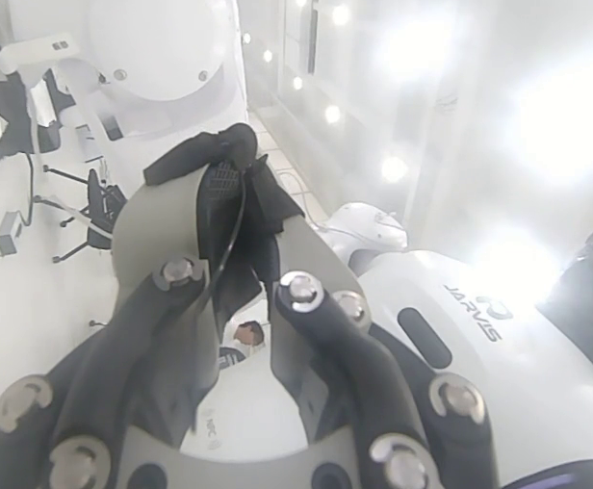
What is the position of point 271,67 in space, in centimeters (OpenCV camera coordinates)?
(-44.7, -311.5, 706.2)

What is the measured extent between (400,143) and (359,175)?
114.7 cm

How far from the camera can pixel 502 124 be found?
128.32 inches

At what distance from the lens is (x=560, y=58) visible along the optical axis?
264.8 cm

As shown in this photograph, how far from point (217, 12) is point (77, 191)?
363.3 centimetres

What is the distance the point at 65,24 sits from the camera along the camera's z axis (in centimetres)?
20.1

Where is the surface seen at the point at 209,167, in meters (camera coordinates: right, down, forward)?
(-0.027, -0.024, 0.126)

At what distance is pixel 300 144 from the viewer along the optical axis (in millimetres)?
6833

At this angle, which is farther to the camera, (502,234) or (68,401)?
(502,234)

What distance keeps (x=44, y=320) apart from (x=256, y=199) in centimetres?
261.3

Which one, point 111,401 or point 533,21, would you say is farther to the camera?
point 533,21

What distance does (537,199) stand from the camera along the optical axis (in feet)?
10.82

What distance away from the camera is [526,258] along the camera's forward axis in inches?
137.91

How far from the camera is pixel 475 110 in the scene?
3534 millimetres

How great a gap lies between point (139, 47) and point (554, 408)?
389 millimetres

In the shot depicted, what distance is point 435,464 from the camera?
7.8 cm

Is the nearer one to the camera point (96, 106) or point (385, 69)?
point (96, 106)
